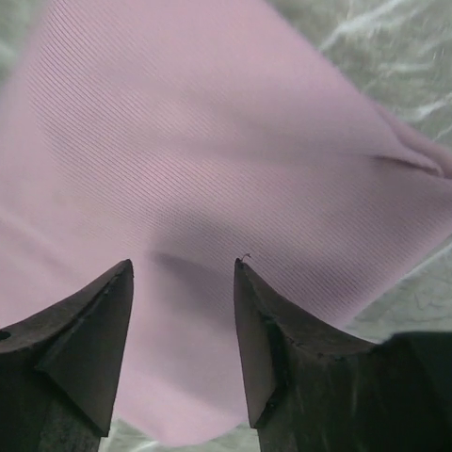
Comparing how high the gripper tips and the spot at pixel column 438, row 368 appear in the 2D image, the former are higher.
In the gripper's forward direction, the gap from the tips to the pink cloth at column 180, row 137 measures 3 centimeters.
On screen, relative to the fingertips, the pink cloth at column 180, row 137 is higher.
